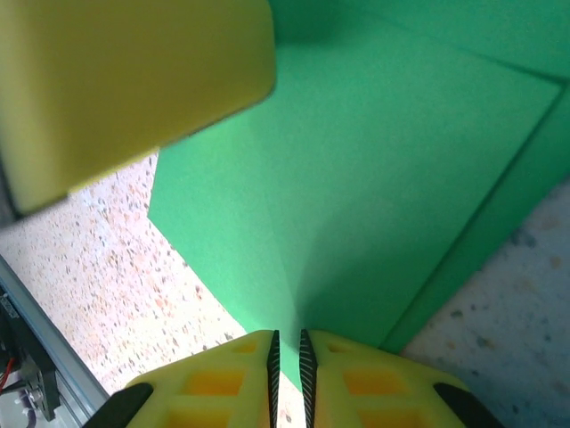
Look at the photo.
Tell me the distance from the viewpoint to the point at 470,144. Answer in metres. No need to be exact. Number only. 0.06
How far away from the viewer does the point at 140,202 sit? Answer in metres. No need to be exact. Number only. 0.14
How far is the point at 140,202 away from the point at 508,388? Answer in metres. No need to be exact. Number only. 0.13
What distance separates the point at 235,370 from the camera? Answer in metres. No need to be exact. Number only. 0.07
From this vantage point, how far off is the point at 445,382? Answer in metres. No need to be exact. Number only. 0.06
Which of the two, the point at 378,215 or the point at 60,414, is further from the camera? point at 60,414
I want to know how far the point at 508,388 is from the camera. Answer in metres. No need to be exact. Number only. 0.06
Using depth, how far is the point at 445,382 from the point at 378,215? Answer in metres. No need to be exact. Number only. 0.03
